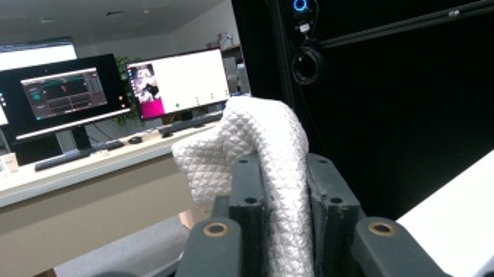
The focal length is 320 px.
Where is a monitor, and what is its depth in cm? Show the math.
Position in the image: (178, 82)
Edges: (132, 93), (225, 73)
Size in pixels = √((225 − 132)² + (93 − 73)²) = 95 px
Physical size ≈ 59.0 cm
Depth = focal length × physical size / size in pixels = 320 × 59.0 / 95 = 198.7 cm
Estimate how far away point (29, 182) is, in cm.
136.6
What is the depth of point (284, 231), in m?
0.087
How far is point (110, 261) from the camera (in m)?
2.061
